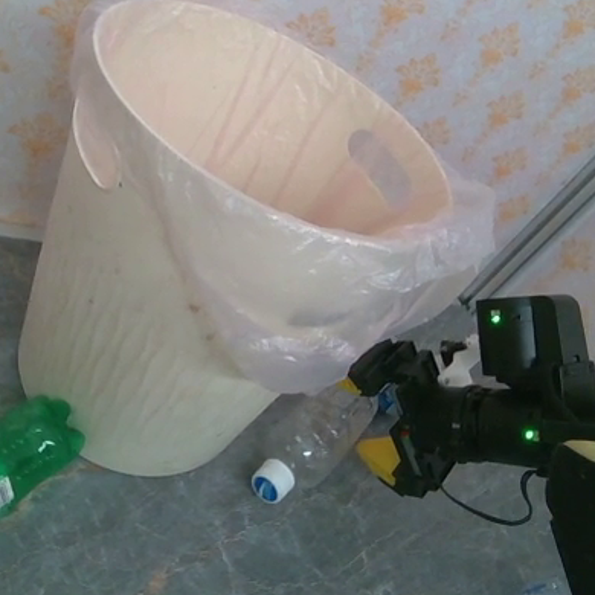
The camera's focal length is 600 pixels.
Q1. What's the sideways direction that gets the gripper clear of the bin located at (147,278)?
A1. right

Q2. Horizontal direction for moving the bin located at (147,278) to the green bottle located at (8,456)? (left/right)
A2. left

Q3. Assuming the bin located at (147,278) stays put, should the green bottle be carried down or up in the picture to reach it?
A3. up

